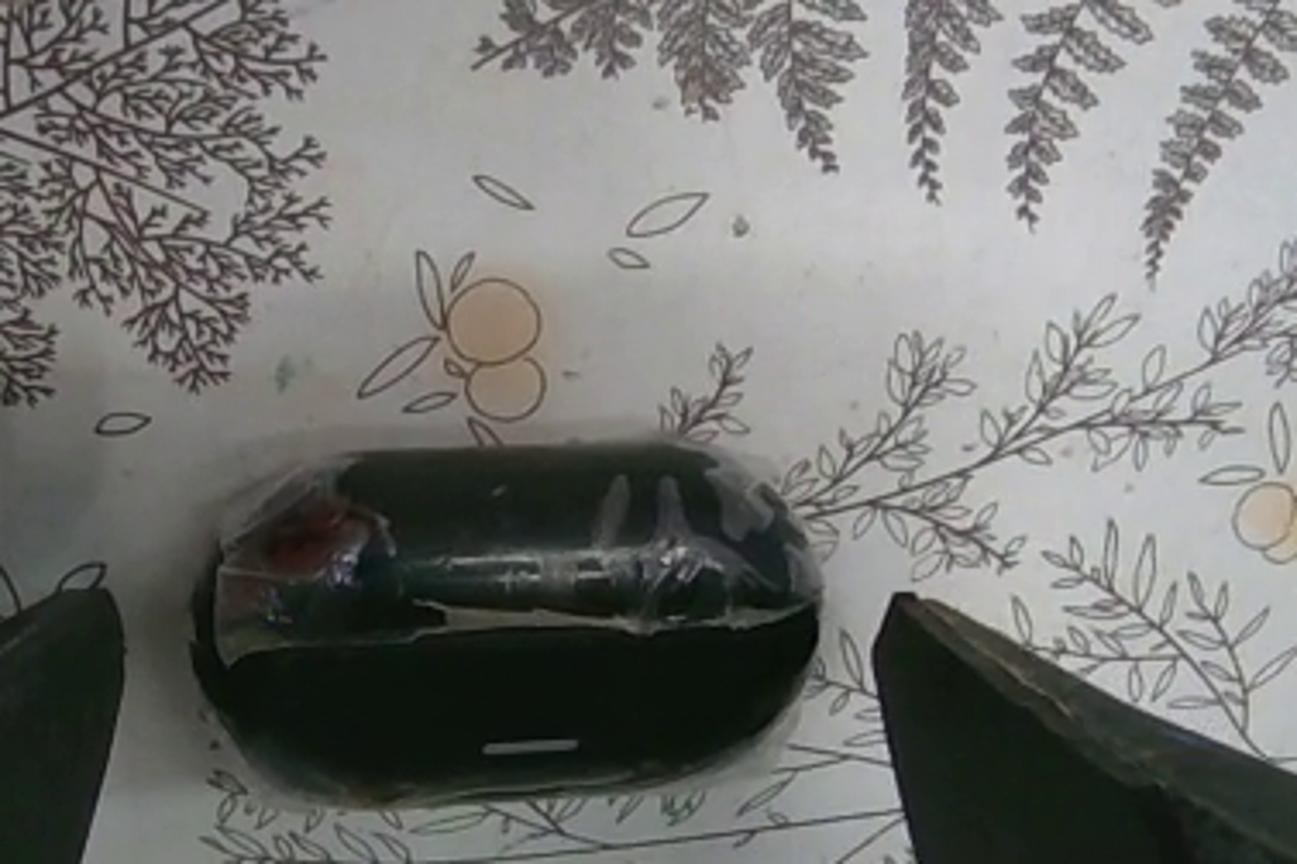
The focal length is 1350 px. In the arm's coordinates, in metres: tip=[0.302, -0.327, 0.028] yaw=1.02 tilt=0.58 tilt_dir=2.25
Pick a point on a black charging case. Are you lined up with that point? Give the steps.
Black charging case: pixel (424, 624)
Spot straight below the gripper: (497, 630)
Error right in the picture: about -0.010 m
Error up in the picture: about 0.009 m
Picture right, in the arm's axes = (cos(yaw), sin(yaw)) = (cos(1.02), sin(1.02)) = (0.523, 0.852)
Picture up, in the arm's axes = (-sin(yaw), cos(yaw)) = (-0.852, 0.523)
Move = error right * picture right + error up * picture up = -0.010 * (0.523, 0.852) + 0.009 * (-0.852, 0.523) = (-0.013, -0.004) m
Goal = tip + move = (0.302, -0.327) + (-0.013, -0.004) = (0.289, -0.331) m
Distance to move = sqrt((-0.013)^2 + (-0.004)^2) = 0.014 m
Lined up (within 0.02 m)? 0.014 < 0.02, so yes
